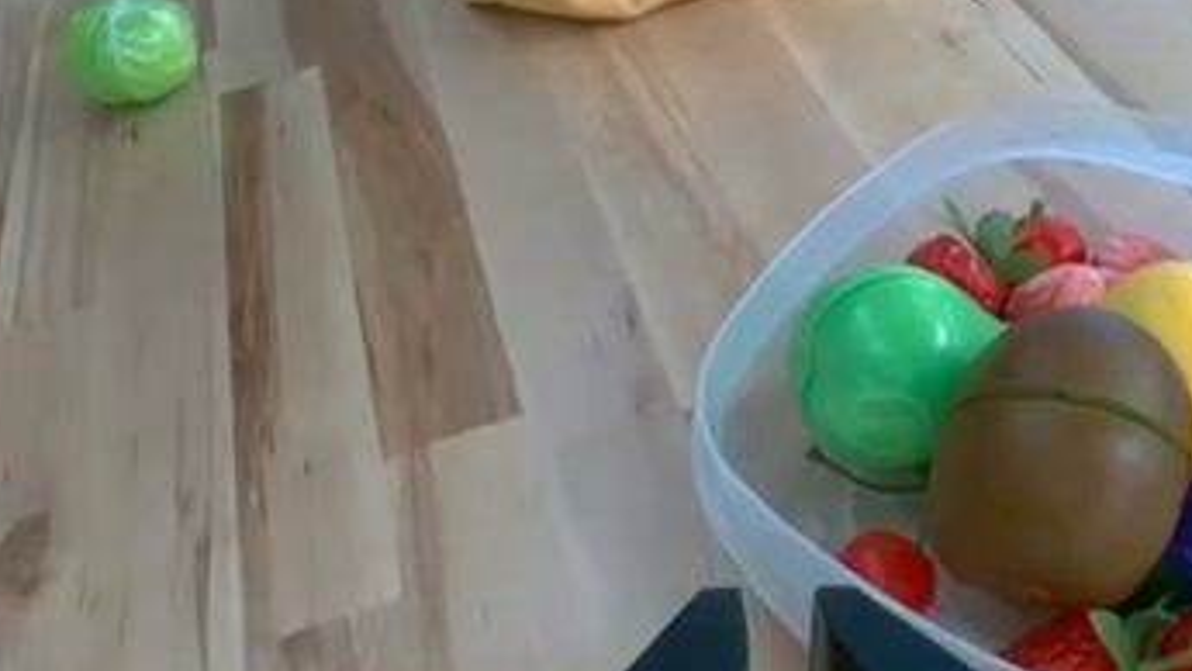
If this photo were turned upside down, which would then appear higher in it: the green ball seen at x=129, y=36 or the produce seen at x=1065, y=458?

the produce

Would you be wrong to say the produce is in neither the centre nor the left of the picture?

no

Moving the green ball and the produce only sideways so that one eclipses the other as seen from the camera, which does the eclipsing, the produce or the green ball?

the produce

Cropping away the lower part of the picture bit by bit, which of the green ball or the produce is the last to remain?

the green ball

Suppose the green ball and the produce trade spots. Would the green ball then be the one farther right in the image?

yes

